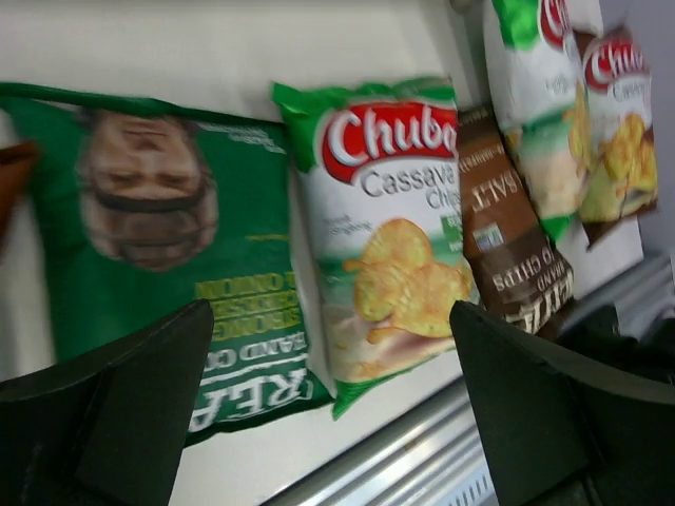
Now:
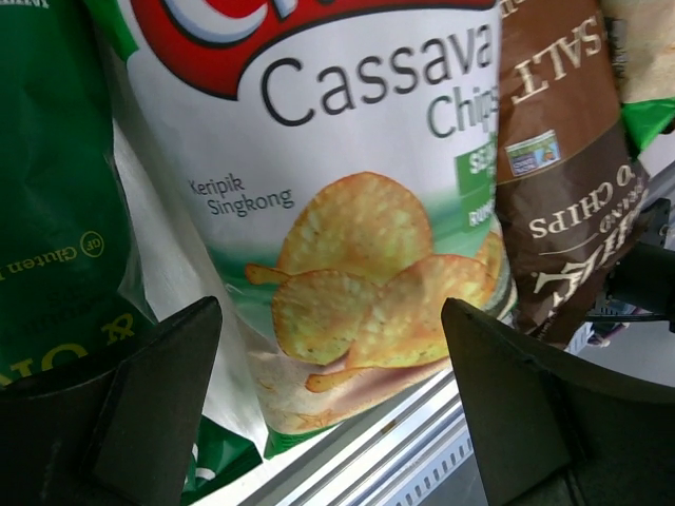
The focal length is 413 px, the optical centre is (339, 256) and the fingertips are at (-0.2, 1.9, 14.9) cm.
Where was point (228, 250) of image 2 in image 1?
[337, 254]
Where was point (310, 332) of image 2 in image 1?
[373, 298]
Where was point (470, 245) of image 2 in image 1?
[451, 260]
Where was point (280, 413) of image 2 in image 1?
[347, 365]
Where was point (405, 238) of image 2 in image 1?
[419, 251]
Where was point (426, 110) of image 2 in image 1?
[427, 196]
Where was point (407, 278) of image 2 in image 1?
[421, 273]
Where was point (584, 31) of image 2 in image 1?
[507, 180]
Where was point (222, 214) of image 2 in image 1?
[338, 234]
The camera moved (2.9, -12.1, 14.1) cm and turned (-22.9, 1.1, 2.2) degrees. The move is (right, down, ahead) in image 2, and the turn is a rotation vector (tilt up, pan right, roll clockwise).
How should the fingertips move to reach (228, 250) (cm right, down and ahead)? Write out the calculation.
Same point in image 1: (337, 254)
Lens distortion: small
With the camera's turn undone = (337, 254) rotated by (22.9, -1.1, -2.2) degrees = (325, 79)
Disparity in y = 79 - 250 = -171 px
Pixels from centre = 79 - 256 = -177 px
Depth = (focal length * move down - pixels from centre * move ahead) / disparity = (413 * (-12.1) - (-177) * 14.1) / (-171) = (-4997.3 - (-2495.7)) / (-171) = -2501.6 / (-171) = 14.6 cm
Right of the camera = (x - centre x) * depth / focal length = (228 - 339) * 14.6 / 413 = -3.9 cm
Down from the camera = (y - centre y) * depth / focal length = (250 - 256) * 14.6 / 413 = -0.2 cm
Offset = (right, down, depth) - fingertips = (-3.9, -0.2, 14.6) - (-0.2, 1.9, 14.9) = (-3.7, -2.1, -0.3) cm
Between the fingers? maybe
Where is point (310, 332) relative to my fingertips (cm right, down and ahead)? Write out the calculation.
Same point in image 1: (373, 298)
Lens distortion: small
With the camera's turn undone = (373, 298) rotated by (22.9, -1.1, -2.2) degrees = (365, 128)
Disparity in y = 128 - 332 = -204 px
Pixels from centre = 128 - 256 = -128 px
Depth = (focal length * move down - pixels from centre * move ahead) / disparity = (413 * (-12.1) - (-128) * 14.1) / (-204) = (-4997.3 - (-1804.8)) / (-204) = -3192.5 / (-204) = 15.6 cm
Right of the camera = (x - centre x) * depth / focal length = (310 - 339) * 15.6 / 413 = -1.1 cm
Down from the camera = (y - centre y) * depth / focal length = (332 - 256) * 15.6 / 413 = 2.9 cm
Offset = (right, down, depth) - fingertips = (-1.1, 2.9, 15.6) - (-0.2, 1.9, 14.9) = (-0.9, 1.0, 0.7) cm
Between the fingers? maybe
